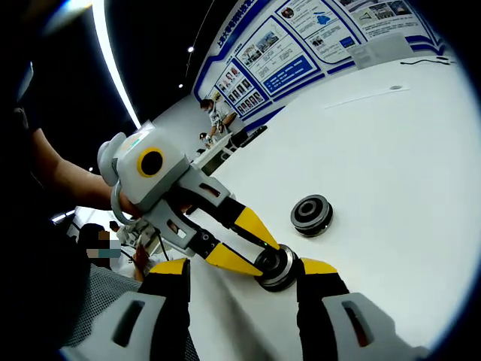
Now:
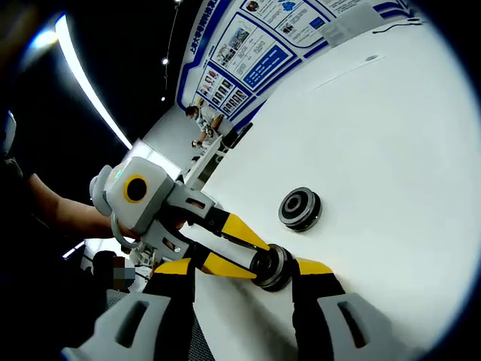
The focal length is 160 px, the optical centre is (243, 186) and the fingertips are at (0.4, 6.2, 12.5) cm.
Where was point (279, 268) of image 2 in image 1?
[287, 269]
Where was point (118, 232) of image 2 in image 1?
[117, 206]
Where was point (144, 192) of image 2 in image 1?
[159, 168]
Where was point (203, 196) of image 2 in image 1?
[218, 184]
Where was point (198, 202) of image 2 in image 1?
[212, 189]
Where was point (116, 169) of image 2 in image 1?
[132, 138]
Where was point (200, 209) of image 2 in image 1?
[214, 197]
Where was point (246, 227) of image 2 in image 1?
[260, 223]
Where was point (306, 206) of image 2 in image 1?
[320, 213]
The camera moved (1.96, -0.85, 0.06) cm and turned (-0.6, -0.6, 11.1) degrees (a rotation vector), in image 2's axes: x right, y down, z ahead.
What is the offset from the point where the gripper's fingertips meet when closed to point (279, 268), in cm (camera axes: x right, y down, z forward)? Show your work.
Match in image 1: (287, 269)
Lens distortion: too large to triangulate
Depth ≈ 11.1 cm
Right of the camera ≈ 2.8 cm
Down from the camera ≈ 6.4 cm
From the fingertips = (right, down, depth) − fingertips = (2.8, 6.4, 11.1) − (0.4, 6.2, 12.5) = (2.4, 0.2, -1.4) cm
Between the fingers? maybe
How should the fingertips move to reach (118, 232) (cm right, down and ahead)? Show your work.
Match in image 1: (117, 206)
Lens distortion: too large to triangulate
Depth ≈ 16.6 cm
Right of the camera ≈ -17.5 cm
Down from the camera ≈ 6.5 cm
From the fingertips = (right, down, depth) − fingertips = (-17.5, 6.5, 16.6) − (0.4, 6.2, 12.5) = (-17.9, 0.3, 4.1) cm
Between the fingers? no
